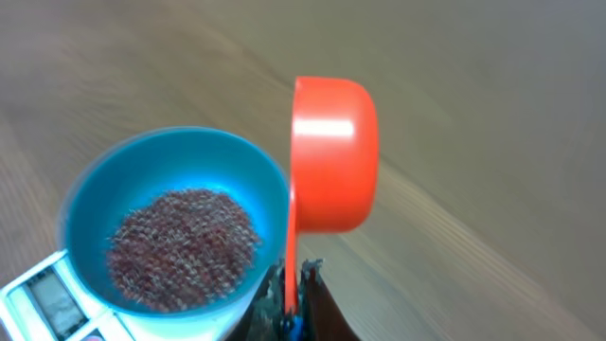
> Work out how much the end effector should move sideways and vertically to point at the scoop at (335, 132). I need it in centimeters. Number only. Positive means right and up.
[+1.1, +4.1]
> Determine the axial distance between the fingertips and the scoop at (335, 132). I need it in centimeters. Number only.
2.1
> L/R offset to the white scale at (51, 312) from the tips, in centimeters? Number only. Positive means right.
-20.5
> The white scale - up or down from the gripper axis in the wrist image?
down
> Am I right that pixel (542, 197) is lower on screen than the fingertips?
no
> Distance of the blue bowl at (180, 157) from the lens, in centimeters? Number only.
30.0
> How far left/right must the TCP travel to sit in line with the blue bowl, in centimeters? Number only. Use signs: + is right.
-11.9
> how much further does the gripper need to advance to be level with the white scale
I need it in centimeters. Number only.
10.5
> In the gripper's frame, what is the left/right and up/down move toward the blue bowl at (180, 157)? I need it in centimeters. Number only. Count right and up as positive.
[-11.9, -4.3]
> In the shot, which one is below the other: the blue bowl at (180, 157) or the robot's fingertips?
the robot's fingertips
